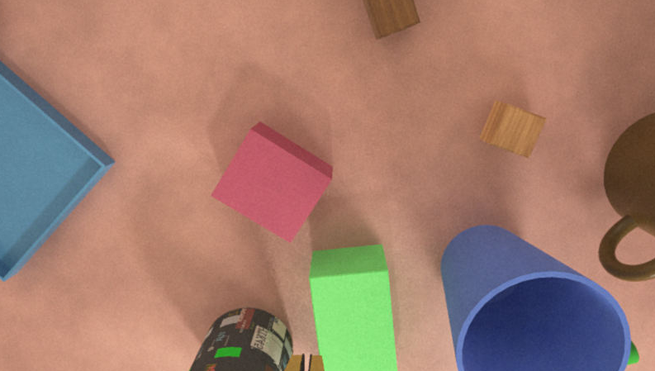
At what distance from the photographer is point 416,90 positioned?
1.099 ft

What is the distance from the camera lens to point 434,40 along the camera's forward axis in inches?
12.87

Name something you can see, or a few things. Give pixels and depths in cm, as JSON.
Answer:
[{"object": "block", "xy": [273, 182], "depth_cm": 31.4}, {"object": "cup", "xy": [528, 313], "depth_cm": 33.8}, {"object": "mug", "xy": [647, 192], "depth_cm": 29.6}, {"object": "tray", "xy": [29, 168], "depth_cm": 35.2}]

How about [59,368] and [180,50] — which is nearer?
[180,50]

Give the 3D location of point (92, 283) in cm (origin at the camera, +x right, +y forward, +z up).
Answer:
(-17.3, 37.6, -7.3)

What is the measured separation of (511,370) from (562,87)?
0.606ft

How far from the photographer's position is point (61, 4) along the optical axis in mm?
328

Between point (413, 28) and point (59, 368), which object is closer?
point (413, 28)

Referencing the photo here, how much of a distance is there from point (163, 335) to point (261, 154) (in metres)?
0.173

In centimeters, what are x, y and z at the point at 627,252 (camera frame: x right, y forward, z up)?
(21.5, 35.9, -4.8)

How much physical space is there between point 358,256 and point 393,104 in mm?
106

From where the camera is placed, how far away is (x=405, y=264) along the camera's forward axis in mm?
366

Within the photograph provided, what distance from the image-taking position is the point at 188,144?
0.348 m

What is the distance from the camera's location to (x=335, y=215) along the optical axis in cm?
35.8

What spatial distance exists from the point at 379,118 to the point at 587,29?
0.145 m

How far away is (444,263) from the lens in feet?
1.138

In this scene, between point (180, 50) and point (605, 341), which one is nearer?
point (605, 341)

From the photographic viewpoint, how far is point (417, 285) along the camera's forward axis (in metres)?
0.369
